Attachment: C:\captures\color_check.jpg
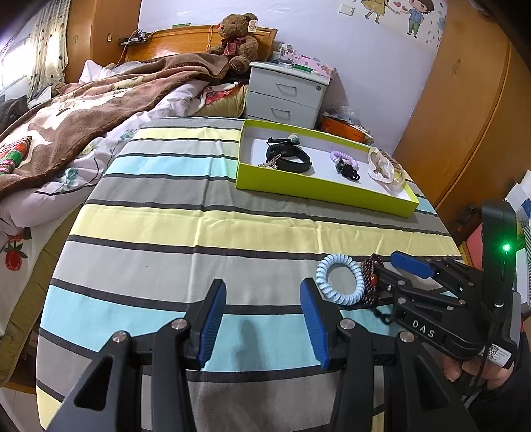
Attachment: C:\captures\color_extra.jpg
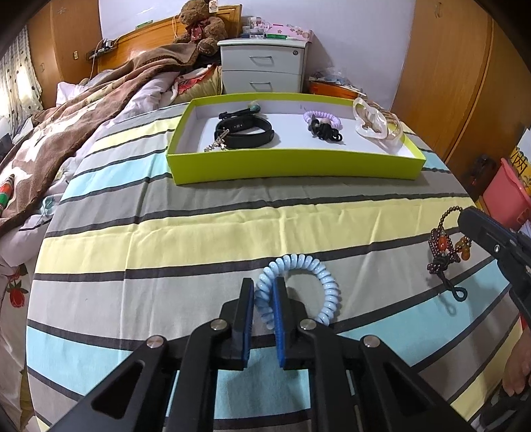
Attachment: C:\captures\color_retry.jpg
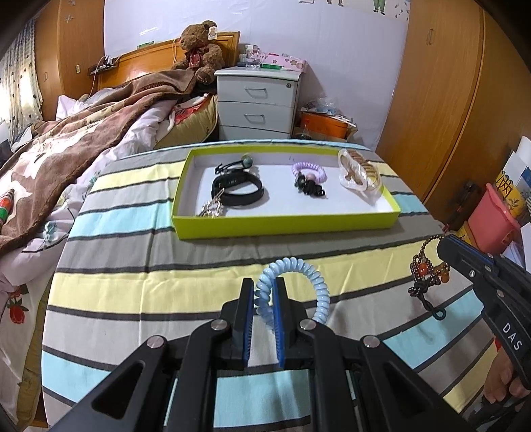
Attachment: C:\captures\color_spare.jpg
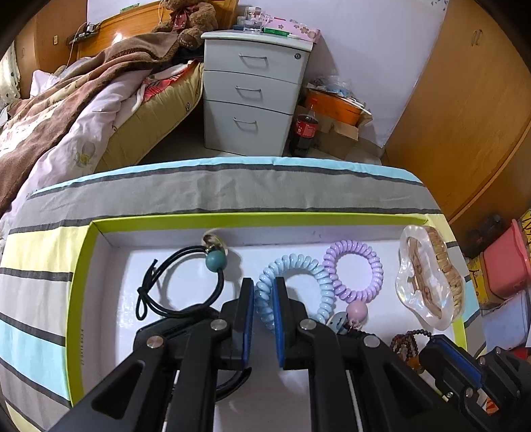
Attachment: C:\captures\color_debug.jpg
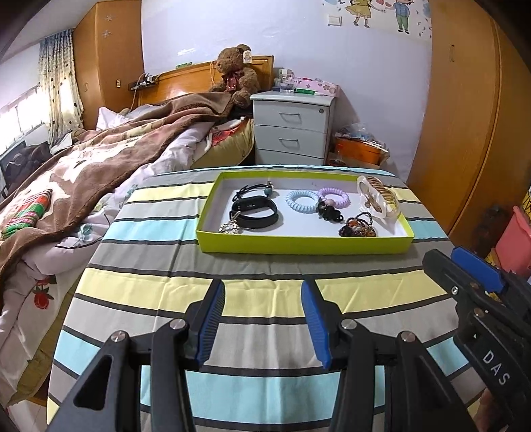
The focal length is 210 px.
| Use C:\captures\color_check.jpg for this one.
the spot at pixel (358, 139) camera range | 115.4 cm. |
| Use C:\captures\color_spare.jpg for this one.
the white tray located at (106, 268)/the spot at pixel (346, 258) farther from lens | The spot at pixel (346, 258). |
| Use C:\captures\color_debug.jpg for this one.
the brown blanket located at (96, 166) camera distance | 56.8 cm. |
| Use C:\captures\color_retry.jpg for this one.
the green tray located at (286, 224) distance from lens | 21.5 cm. |
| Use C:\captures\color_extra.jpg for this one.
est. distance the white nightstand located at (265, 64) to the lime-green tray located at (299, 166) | 88.1 cm. |
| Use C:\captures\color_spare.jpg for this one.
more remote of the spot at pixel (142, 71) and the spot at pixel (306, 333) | The spot at pixel (142, 71). |
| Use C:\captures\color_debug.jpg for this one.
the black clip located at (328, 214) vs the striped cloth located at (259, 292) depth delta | 7.8 cm. |
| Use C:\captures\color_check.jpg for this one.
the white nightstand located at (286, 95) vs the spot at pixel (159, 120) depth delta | 56.5 cm. |
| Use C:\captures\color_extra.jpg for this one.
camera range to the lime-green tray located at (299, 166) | 18.2 cm. |
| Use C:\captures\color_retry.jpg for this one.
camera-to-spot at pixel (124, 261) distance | 18.4 cm. |
